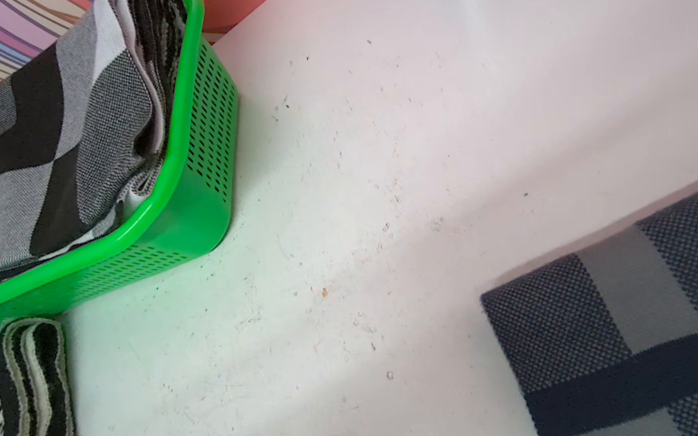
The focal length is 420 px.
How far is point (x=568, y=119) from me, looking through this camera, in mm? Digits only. 277
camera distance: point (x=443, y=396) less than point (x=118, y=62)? yes
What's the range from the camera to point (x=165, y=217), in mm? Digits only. 322
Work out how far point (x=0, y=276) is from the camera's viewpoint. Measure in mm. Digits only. 380
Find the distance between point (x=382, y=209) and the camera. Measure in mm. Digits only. 320
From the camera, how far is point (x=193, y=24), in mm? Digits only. 376
